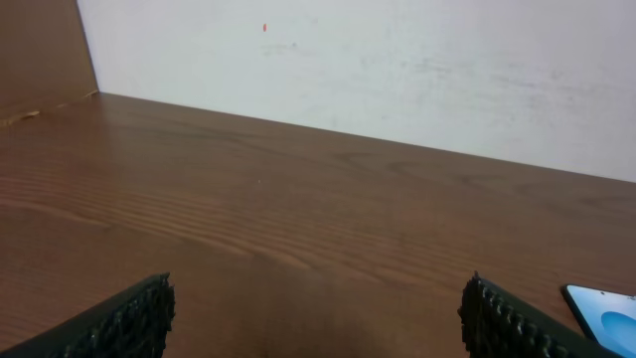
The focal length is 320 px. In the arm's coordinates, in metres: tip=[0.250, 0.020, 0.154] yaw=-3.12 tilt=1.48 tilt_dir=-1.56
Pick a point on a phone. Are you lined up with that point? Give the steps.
Phone: at (603, 309)
Going straight down, the gripper lands: below the picture
Offset right in the picture ≈ 0.293 m
Offset up in the picture ≈ 0.136 m
Picture right, in the arm's axes = (cos(yaw), sin(yaw)) = (cos(-3.12), sin(-3.12)) = (-1.000, -0.022)
Picture up, in the arm's axes = (-sin(yaw), cos(yaw)) = (0.022, -1.000)
Move = offset right * picture right + offset up * picture up = 0.293 * (-1.000, -0.022) + 0.136 * (0.022, -1.000) = (-0.290, -0.142) m
Goal = tip + move = (0.250, 0.020) + (-0.290, -0.142) = (-0.040, -0.122) m
Distance to move = sqrt((-0.290)^2 + (-0.142)^2) = 0.323 m
Lined up (within 0.02 m)? 0.323 >= 0.02, so no
